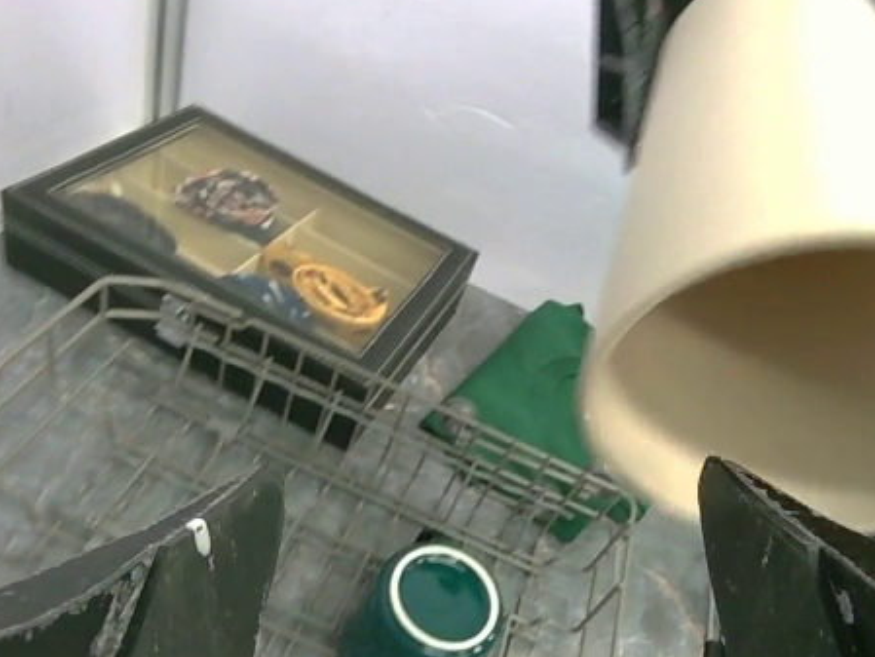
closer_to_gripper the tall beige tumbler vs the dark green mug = the tall beige tumbler
